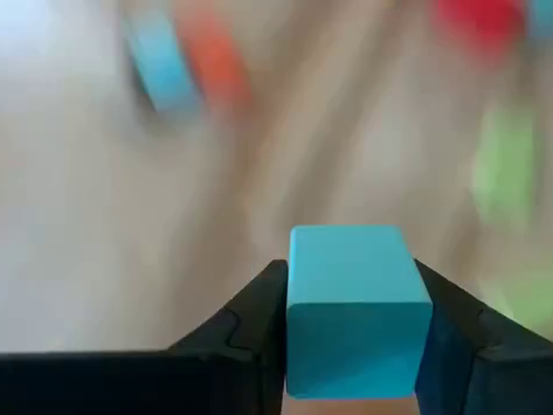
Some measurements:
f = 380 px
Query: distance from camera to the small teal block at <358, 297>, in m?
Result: The camera is 0.077 meters from the small teal block at <358, 297>.
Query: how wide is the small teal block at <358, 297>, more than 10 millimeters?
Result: yep
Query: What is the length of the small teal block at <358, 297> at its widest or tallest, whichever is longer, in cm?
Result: Probably 4.3 centimeters.
